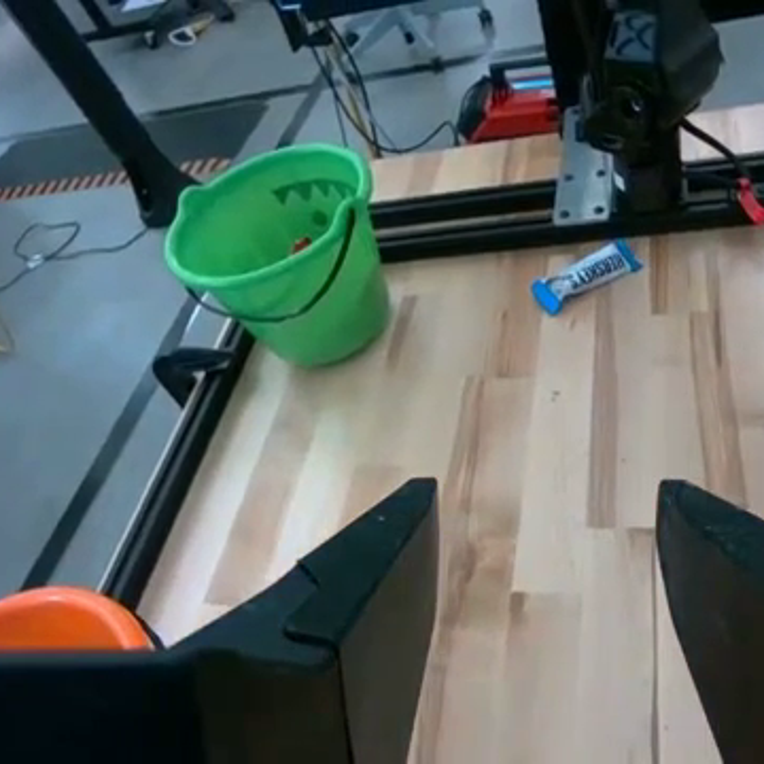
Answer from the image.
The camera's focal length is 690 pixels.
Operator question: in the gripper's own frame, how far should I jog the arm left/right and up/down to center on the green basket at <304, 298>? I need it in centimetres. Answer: left 14.6 centimeters, down 5.5 centimeters
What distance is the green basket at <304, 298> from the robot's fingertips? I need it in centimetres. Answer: around 43.0 centimeters
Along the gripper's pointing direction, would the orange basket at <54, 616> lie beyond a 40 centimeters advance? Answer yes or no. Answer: no
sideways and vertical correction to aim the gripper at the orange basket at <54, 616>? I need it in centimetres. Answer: left 23.1 centimeters, down 17.1 centimeters
